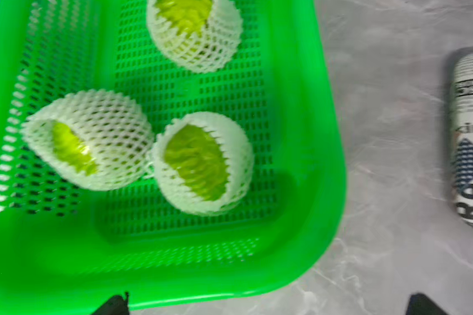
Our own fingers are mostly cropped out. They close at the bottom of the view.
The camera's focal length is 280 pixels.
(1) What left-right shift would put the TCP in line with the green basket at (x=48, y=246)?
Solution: left by 17.2 centimetres
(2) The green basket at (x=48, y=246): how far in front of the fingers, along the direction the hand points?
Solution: 10.5 centimetres
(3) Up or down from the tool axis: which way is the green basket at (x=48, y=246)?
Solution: down
